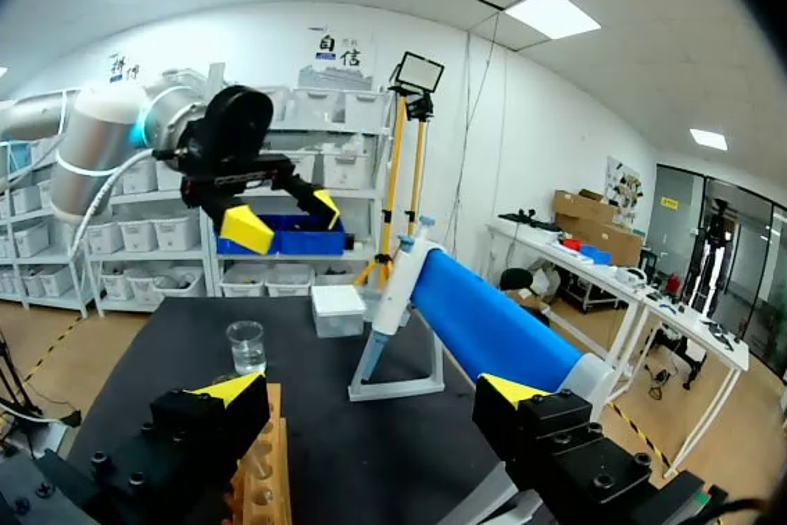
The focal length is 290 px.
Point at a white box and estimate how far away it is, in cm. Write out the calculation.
Pixel: (339, 307)
Edge pixels: (312, 311), (365, 311)
Apparent size = 365 - 312 = 53 px
Actual size ≈ 11.0 cm
Depth = focal length · actual size / apparent size = 290 · 11.0 / 53 = 60.2 cm
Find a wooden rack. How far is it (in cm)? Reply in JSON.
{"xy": [264, 506], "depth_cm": 18.6}
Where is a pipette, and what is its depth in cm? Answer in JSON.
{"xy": [387, 304], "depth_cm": 33.9}
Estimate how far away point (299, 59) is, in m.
1.824
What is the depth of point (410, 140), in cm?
225.1
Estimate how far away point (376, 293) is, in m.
0.771
